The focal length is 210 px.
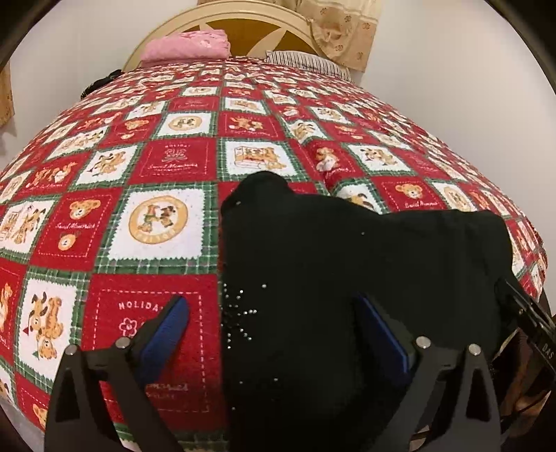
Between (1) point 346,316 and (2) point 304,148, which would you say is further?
(2) point 304,148

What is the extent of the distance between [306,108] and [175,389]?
475 millimetres

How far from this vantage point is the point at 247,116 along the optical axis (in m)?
0.304

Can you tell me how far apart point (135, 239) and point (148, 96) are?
429 millimetres

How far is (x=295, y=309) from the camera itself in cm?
10.0

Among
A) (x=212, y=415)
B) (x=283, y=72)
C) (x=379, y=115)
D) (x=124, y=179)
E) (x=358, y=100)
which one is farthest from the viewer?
(x=283, y=72)

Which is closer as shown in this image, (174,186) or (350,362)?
(350,362)

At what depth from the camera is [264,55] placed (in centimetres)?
120.5

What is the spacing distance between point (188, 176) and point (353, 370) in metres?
0.203

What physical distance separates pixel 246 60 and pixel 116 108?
3.536 feet

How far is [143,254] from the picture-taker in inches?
5.05

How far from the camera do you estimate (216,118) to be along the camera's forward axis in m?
0.282

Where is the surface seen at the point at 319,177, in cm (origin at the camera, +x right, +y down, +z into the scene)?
(5.0, -6.2, 21.4)

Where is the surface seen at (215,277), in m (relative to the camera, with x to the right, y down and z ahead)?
(-0.035, 0.025, 0.129)

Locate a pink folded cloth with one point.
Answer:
[188, 47]

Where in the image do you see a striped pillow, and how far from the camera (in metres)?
[309, 63], 1.075 metres

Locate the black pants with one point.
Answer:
[348, 243]

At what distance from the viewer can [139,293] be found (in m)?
0.111

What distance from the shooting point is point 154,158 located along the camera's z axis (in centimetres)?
20.2

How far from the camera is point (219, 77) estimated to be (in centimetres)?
53.7
